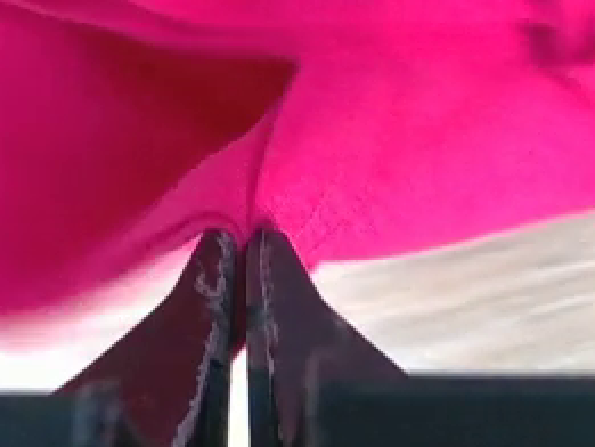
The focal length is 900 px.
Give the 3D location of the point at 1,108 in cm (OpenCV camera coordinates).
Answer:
(-8.0, -3.1, 23.7)

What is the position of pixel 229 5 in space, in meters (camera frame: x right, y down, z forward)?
(-0.019, -0.059, 0.238)

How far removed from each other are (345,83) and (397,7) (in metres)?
0.026

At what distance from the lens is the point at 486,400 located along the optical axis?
0.035 metres

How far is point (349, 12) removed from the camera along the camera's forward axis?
25.0 centimetres

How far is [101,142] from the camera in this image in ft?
0.812

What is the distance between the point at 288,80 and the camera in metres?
0.256

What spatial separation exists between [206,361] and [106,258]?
0.168 m

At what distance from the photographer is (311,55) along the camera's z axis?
0.836 ft

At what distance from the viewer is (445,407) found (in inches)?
1.38

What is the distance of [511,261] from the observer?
0.351m

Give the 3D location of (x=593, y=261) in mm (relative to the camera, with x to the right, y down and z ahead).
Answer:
(121, 15, 373)

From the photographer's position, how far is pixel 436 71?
271 mm

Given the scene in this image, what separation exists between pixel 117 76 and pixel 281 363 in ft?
0.558

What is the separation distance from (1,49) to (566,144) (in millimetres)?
181

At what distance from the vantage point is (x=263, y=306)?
0.108 metres
